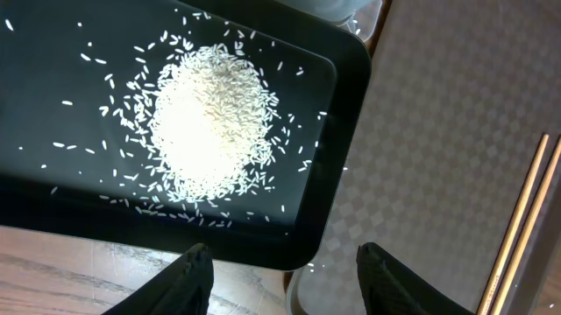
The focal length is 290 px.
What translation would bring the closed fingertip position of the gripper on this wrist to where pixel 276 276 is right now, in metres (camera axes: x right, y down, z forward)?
(-0.005, 0.075, 0.166)

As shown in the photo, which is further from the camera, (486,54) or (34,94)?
(486,54)

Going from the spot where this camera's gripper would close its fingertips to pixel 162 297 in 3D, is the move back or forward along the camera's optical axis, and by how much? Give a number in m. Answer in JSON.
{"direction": "back", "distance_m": 0.029}

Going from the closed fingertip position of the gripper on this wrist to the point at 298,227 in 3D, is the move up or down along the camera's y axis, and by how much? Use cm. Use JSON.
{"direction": "down", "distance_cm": 2.9}

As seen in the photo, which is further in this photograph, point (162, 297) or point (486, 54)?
point (486, 54)

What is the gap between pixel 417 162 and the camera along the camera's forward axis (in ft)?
0.924

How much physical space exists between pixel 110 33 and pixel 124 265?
0.588 ft

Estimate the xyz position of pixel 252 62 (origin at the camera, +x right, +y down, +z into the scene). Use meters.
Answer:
(-0.024, -0.078, 0.232)

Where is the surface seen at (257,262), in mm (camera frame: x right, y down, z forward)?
(-19, 79, 217)

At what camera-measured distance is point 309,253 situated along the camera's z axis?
0.227 m

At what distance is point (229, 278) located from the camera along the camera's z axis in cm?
25.1

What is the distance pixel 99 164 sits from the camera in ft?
0.701

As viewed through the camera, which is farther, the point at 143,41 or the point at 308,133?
the point at 308,133

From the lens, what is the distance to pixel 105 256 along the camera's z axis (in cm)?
22.4

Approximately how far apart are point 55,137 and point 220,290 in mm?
178

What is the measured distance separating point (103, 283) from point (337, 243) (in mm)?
202

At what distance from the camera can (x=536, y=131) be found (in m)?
0.315

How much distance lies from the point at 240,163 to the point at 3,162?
0.548 ft

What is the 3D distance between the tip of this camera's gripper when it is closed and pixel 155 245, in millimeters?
134

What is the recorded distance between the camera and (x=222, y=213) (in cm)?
24.1

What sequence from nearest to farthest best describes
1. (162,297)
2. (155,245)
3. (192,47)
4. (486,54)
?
1. (162,297)
2. (155,245)
3. (192,47)
4. (486,54)

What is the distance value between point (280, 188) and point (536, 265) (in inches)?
12.97

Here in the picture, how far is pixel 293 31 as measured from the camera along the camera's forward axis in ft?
0.732

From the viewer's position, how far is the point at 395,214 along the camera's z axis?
283mm

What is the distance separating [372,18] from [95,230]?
0.902ft

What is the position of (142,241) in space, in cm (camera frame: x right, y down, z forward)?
(-9.6, 5.7, 19.4)

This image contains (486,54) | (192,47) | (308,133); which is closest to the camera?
(192,47)
